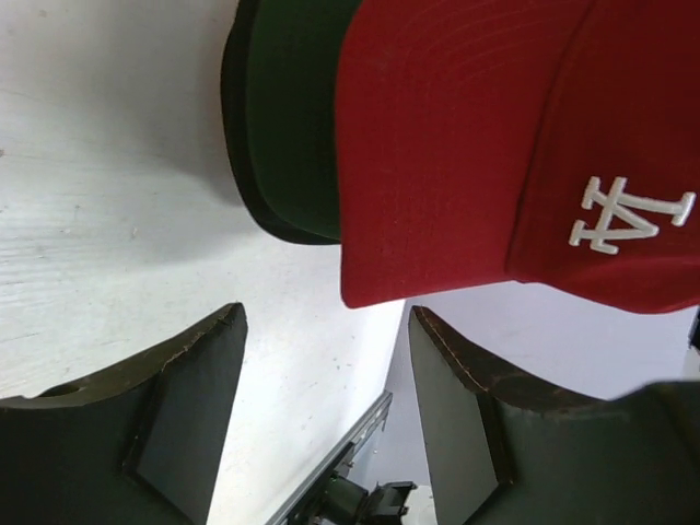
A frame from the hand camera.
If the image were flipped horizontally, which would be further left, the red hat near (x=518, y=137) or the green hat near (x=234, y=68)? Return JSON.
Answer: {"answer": "the red hat"}
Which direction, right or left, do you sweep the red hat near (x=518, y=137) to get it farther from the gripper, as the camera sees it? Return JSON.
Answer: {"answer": "right"}
